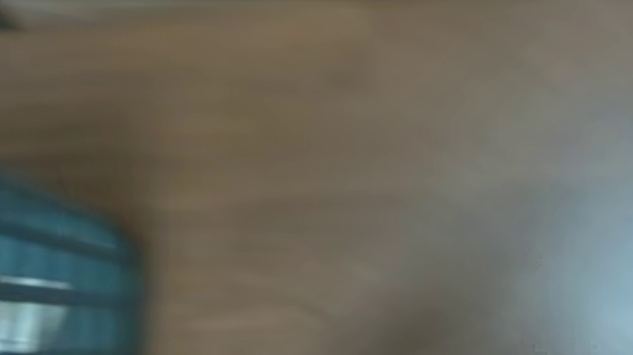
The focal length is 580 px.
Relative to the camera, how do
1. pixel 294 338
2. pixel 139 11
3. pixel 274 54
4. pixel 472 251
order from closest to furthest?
1. pixel 472 251
2. pixel 294 338
3. pixel 274 54
4. pixel 139 11

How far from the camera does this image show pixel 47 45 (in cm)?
58.8

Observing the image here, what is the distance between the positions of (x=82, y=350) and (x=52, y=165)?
21.4 centimetres

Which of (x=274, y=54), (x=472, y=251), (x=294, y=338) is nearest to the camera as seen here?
(x=472, y=251)

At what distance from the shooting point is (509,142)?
405 millimetres

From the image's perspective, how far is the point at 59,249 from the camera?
38.1 cm

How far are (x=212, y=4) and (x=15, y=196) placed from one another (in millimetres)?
254

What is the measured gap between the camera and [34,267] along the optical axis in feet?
1.175

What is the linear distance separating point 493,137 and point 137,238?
295mm

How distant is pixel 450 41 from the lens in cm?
44.2

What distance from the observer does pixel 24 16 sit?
61.9 centimetres

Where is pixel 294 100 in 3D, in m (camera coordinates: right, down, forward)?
(-0.016, -0.061, 0.477)

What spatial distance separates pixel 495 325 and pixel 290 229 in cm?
16.9

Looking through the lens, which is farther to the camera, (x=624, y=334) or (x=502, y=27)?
(x=502, y=27)

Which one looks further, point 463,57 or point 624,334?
point 463,57

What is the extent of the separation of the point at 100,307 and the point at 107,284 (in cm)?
1.7

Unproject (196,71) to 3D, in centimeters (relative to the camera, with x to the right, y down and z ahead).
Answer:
(-9.9, -8.9, 51.9)

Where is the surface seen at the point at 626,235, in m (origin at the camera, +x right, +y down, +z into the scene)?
(0.207, 0.038, 0.359)

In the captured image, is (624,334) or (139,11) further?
(139,11)

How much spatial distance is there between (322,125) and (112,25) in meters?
0.235

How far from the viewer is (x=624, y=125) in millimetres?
378

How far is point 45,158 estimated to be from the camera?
1.803ft

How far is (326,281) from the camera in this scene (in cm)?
42.7
